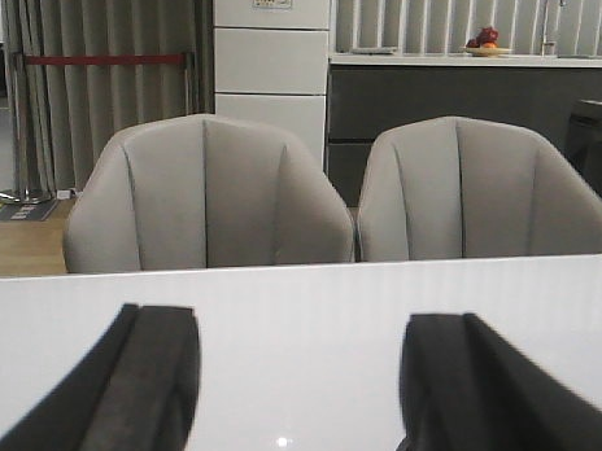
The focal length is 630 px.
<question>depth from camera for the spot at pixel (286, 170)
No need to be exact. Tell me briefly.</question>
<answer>About 116 cm from the camera.</answer>
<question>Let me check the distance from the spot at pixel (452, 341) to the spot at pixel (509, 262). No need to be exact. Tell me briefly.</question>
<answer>Looks like 89 cm.</answer>
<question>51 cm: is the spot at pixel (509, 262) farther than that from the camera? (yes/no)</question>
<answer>Yes</answer>
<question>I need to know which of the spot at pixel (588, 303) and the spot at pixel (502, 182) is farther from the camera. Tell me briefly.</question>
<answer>The spot at pixel (502, 182) is the more distant one.</answer>
